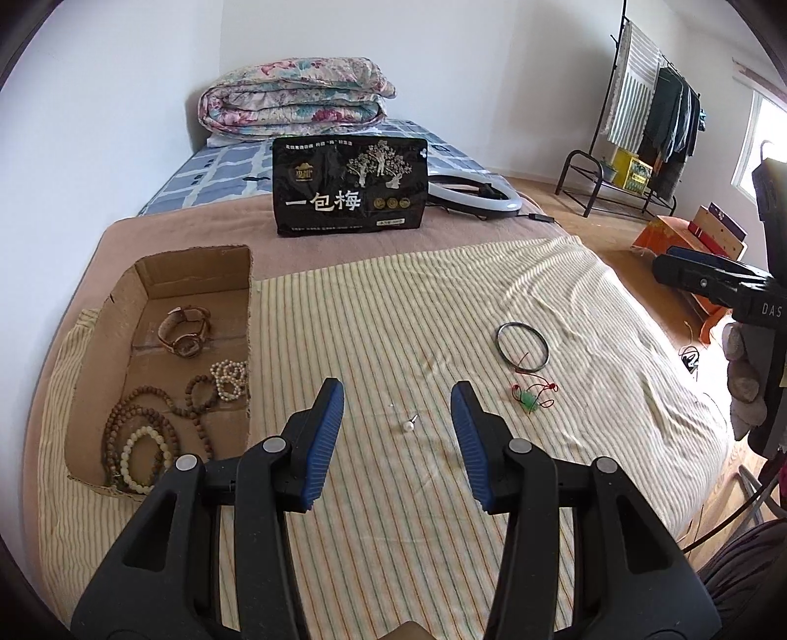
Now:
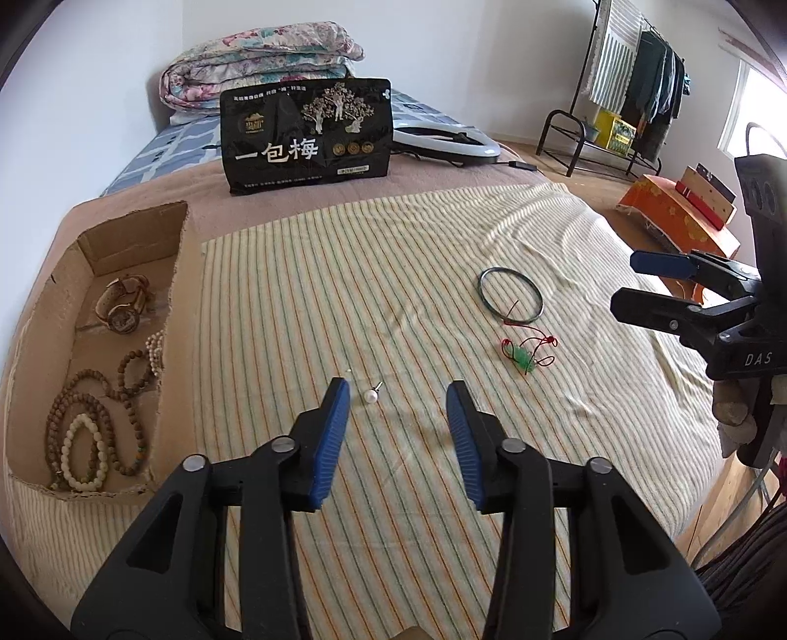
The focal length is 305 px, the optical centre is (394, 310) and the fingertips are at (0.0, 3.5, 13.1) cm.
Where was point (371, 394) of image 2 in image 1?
[408, 424]
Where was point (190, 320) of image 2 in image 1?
[252, 352]
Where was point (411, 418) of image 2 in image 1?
[438, 444]
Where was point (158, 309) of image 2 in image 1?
[219, 340]
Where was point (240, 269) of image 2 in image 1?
[294, 310]
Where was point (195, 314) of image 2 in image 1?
[256, 348]
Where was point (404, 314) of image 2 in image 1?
[435, 360]
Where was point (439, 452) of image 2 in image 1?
[459, 471]
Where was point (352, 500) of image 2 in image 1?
[391, 505]
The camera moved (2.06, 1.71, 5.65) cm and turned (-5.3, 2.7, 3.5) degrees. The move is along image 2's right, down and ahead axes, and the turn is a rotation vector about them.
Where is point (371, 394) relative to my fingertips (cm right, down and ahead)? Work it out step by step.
Match in image 1: (408, 424)
Lens distortion: too large to triangulate
Estimated depth ≈ 19.4 cm
Right of the camera ≈ -1.6 cm
Down from the camera ≈ 5.5 cm
From the fingertips = (right, down, depth) − fingertips = (-1.6, 5.5, 19.4) − (0.0, 3.5, 13.1) = (-1.6, 2.0, 6.3) cm
Between the fingers? no
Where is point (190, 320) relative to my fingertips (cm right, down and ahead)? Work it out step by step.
Match in image 1: (252, 352)
Lens distortion: too large to triangulate
Estimated depth ≈ 19.7 cm
Right of the camera ≈ -15.8 cm
Down from the camera ≈ 0.7 cm
From the fingertips = (right, down, depth) − fingertips = (-15.8, 0.7, 19.7) − (0.0, 3.5, 13.1) = (-15.8, -2.8, 6.6) cm
Between the fingers? no
